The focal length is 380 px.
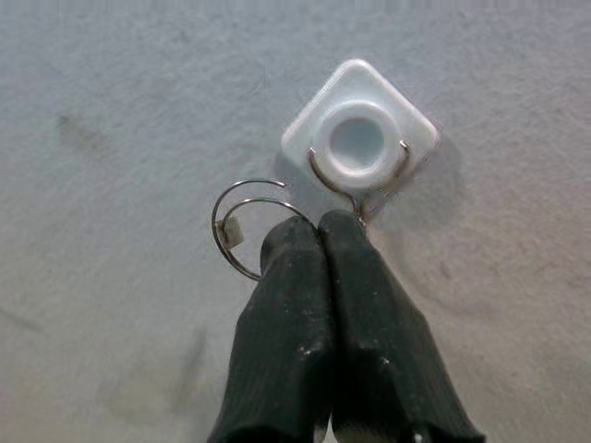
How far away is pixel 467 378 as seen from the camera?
0.474 feet

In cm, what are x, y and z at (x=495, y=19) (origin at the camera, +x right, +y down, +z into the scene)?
(5.8, -5.7, 10.8)

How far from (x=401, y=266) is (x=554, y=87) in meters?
0.074

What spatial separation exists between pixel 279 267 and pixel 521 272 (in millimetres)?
103

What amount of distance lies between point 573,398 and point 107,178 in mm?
196

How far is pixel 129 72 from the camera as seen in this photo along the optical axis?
12.9 centimetres

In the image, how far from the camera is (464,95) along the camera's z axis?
11.5cm

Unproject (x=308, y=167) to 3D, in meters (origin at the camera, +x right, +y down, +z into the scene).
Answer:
(0.005, -0.016, 0.128)

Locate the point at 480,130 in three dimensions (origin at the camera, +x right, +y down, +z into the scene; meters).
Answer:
(0.059, -0.027, 0.118)

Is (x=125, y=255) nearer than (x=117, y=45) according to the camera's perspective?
No

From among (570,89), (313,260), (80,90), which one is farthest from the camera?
(80,90)

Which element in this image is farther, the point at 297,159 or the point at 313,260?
the point at 297,159

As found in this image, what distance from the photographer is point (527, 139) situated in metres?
0.116

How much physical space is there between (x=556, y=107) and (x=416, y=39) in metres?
0.047

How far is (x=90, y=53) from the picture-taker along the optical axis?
12.6cm

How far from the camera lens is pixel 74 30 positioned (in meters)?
0.123

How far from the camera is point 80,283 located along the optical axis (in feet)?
0.537

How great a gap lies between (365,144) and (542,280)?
3.14 inches

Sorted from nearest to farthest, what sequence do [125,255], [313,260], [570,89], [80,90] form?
[313,260]
[570,89]
[80,90]
[125,255]

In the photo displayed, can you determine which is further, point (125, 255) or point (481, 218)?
point (125, 255)

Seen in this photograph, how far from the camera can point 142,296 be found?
0.540 feet

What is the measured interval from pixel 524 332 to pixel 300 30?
0.133 meters

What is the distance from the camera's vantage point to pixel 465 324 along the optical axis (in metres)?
0.141
